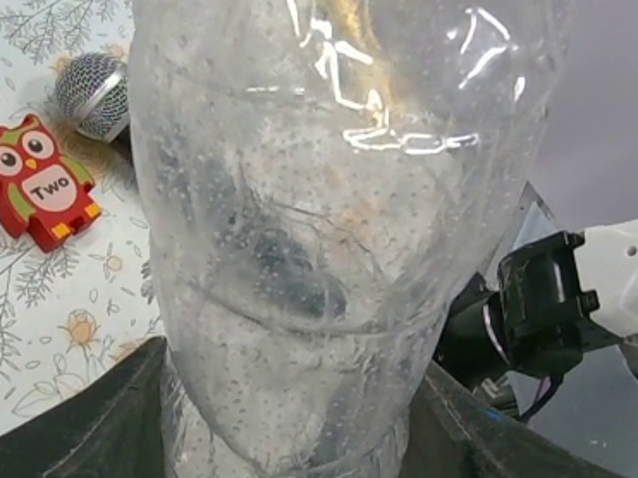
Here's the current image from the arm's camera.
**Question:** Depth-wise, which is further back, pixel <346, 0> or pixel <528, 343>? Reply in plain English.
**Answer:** Pixel <528, 343> is the more distant one.

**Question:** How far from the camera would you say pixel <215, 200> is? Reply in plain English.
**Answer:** About 7.6 centimeters from the camera.

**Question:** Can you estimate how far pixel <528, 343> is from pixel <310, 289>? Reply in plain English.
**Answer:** About 43.2 centimeters.

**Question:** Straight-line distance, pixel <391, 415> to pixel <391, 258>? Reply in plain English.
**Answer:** About 3.2 centimeters apart.

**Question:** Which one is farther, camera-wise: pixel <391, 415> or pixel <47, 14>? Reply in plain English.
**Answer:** Probably pixel <47, 14>.

